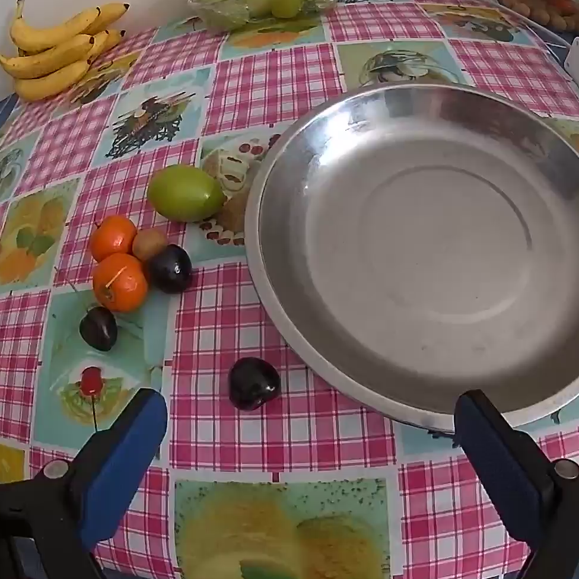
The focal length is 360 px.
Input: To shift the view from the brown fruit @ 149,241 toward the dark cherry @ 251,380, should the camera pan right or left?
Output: right
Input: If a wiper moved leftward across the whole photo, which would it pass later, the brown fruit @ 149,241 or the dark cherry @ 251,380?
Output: the brown fruit
